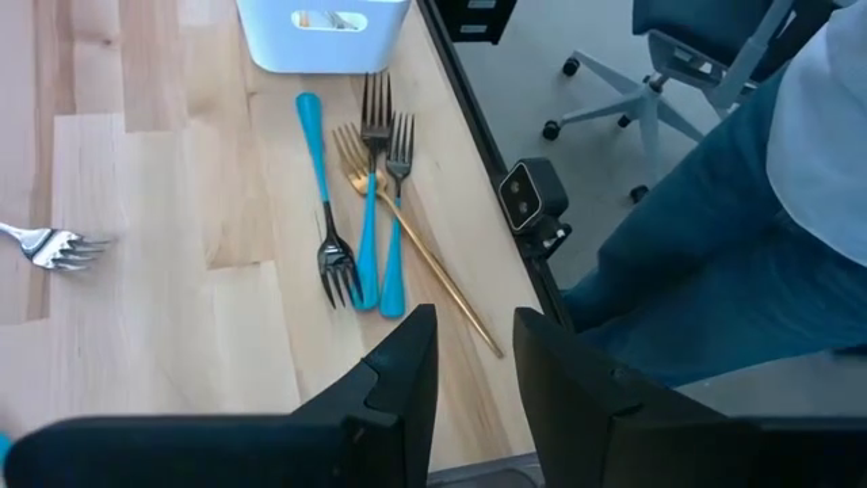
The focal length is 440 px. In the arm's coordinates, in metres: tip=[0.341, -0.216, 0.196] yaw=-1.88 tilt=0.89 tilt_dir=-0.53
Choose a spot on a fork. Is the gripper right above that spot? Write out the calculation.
Fork: pixel (58, 250)
Spot straight below the gripper: (373, 426)
Error right in the picture ≈ -0.209 m
Error up in the picture ≈ 0.097 m
Picture right, in the arm's axes = (cos(yaw), sin(yaw)) = (cos(-1.88), sin(-1.88)) = (-0.304, -0.953)
Picture up, in the arm's axes = (-sin(yaw), cos(yaw)) = (0.953, -0.304)
Move = error right × picture right + error up × picture up = -0.209 × (-0.304, -0.953) + 0.097 × (0.953, -0.304) = (0.156, 0.170) m
Target = tip + move = (0.341, -0.216) + (0.156, 0.170) = (0.497, -0.046) m
Distance to move = √(0.156² + 0.170²) = 0.231 m
Lined up (within 0.02 m)? 0.231 ≥ 0.02, so no
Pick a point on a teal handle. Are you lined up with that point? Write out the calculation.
Teal handle: pixel (308, 106)
Spot straight below the gripper: (373, 426)
Error right in the picture ≈ -0.075 m
Error up in the picture ≈ 0.249 m
Picture right, in the arm's axes = (cos(yaw), sin(yaw)) = (cos(-1.88), sin(-1.88)) = (-0.304, -0.953)
Picture up, in the arm's axes = (-sin(yaw), cos(yaw)) = (0.953, -0.304)
Move = error right × picture right + error up × picture up = -0.075 × (-0.304, -0.953) + 0.249 × (0.953, -0.304) = (0.260, -0.004) m
Target = tip + move = (0.341, -0.216) + (0.260, -0.004) = (0.601, -0.220) m
Distance to move = √(0.260² + (-0.004)²) = 0.260 m
Lined up (within 0.02 m)? 0.260 ≥ 0.02, so no
